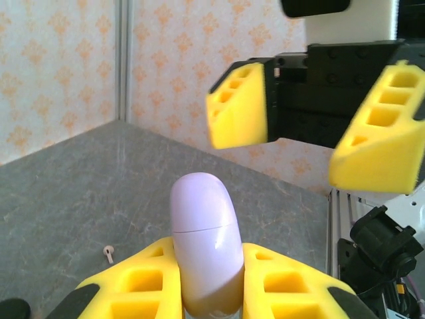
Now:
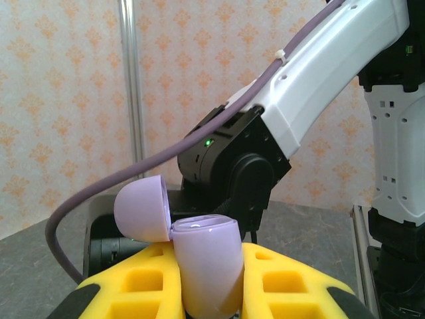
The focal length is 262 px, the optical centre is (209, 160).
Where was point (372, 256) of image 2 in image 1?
[342, 249]
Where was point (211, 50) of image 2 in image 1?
out of view
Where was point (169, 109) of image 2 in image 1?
[164, 50]
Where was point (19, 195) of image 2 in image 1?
out of view
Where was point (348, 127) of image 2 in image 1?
hidden
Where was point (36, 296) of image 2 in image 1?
[9, 259]
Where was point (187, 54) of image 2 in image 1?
out of view
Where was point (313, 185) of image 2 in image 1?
[300, 163]
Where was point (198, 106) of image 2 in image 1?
[198, 54]
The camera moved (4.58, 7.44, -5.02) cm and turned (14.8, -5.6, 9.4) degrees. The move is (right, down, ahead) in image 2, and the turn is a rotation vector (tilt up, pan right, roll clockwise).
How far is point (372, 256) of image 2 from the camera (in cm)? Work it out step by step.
Same point in image 1: (342, 249)
Lens distortion: small
Corrected for the turn = (342, 249) rotated by (-14.8, 5.6, -9.4) degrees = (418, 311)
Parallax in y = 311 - 256 = 55 px
Pixels from centre = 311 - 160 = 151 px
Depth = (focal length * move down - pixels from centre * move ahead) / parallax = (262 * 7.44 - 151 * (-5.02)) / 55 = (1949.28 - (-758.02)) / 55 = 2707.3 / 55 = 49.2 cm
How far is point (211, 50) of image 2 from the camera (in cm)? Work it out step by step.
Same point in image 1: out of view, so can't triangulate
Depth by eye ~ 78.5 cm
